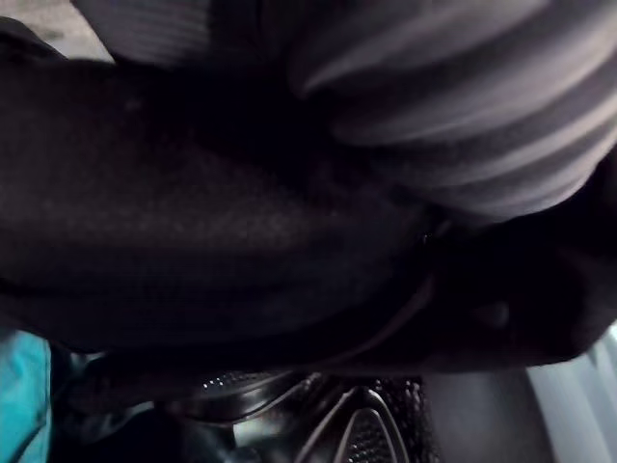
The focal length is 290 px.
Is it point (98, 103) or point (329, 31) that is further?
point (98, 103)

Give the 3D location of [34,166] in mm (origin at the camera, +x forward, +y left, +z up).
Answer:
(68, 67, 18)

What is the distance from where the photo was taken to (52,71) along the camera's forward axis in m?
0.069

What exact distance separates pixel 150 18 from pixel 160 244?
5.0 cm

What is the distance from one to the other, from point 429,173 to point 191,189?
0.184ft

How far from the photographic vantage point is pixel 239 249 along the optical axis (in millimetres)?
75

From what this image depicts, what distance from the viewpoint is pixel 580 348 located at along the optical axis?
8.4 centimetres

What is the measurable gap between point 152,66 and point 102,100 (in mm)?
15

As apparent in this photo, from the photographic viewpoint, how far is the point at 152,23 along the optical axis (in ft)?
0.205

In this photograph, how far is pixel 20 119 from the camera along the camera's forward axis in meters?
0.067

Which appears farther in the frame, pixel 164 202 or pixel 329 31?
pixel 164 202

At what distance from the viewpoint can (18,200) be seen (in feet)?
0.225

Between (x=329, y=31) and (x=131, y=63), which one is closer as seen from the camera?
(x=329, y=31)

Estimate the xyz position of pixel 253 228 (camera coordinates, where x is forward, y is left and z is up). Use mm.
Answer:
(73, 16, 3)

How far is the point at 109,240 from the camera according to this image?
2.88 inches

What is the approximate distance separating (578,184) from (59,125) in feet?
0.392

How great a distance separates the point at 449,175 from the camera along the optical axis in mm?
61
